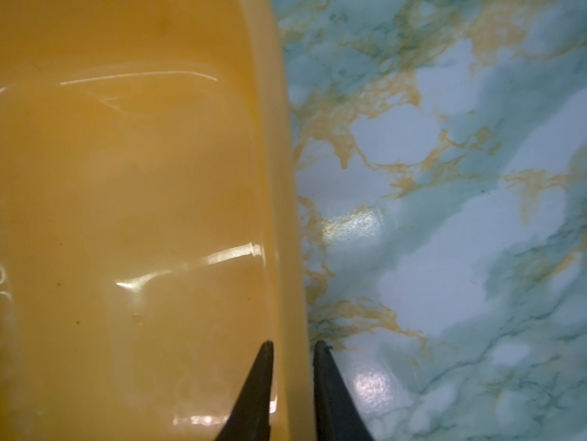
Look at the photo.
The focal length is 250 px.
1. If I'm looking through this camera, how far away is the spot at (122, 350) (m)?
0.121 m
2. What's the depth to the spot at (499, 52) (m)?
0.106 m
3. Is it more than 0.25 m from the camera to the spot at (373, 59)? Yes or no?
No
4. What's the range from the camera to the spot at (132, 109) (m)?
0.109 m
5. Estimate how far from the lens the spot at (118, 165) is. Give it in m.
0.111 m
6. How far is the spot at (376, 127) located from the spot at (373, 59) (m)?
0.027 m
